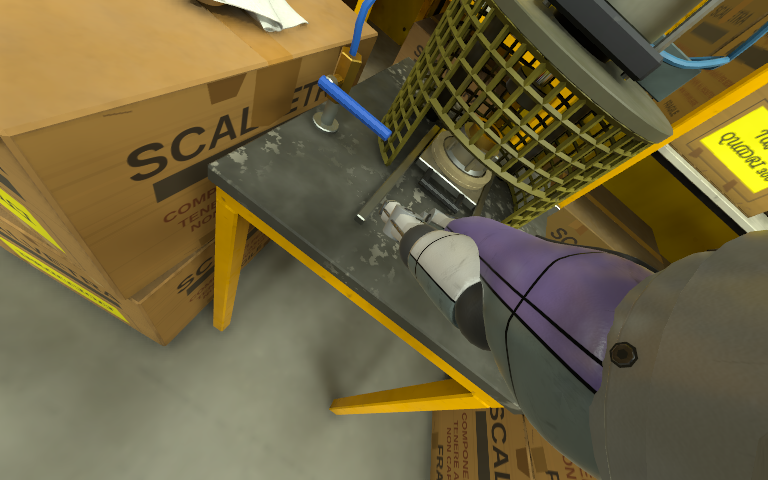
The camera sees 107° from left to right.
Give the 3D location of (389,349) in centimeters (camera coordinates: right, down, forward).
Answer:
(1.8, 36.0, 93.8)

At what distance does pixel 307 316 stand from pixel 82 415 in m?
0.49

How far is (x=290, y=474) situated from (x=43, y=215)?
70.6 centimetres

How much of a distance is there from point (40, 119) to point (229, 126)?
170mm

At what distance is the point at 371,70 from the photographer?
1368 mm

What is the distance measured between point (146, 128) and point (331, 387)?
0.76m

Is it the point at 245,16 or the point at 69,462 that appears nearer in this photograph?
the point at 245,16

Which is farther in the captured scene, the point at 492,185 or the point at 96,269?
the point at 492,185

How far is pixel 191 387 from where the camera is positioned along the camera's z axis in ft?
2.18

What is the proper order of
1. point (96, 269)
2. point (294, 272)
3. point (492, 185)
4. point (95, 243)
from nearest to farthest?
1. point (95, 243)
2. point (96, 269)
3. point (492, 185)
4. point (294, 272)

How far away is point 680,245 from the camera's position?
1.77 metres

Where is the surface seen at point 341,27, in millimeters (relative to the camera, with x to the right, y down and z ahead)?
(-67, -334, 448)

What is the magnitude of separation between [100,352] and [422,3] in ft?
6.56

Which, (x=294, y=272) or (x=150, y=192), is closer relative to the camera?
(x=150, y=192)

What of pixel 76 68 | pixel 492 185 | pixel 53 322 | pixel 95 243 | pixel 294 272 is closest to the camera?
pixel 76 68

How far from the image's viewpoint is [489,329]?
74mm

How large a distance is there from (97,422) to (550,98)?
0.93m

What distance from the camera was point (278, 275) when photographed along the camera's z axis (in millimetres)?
886

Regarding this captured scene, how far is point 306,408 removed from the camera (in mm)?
750

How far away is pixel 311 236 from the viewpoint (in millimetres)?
288

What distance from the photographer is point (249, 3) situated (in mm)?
325

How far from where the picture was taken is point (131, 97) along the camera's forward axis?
0.23m

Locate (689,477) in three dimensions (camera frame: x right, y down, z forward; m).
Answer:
(0.034, 0.026, 0.032)
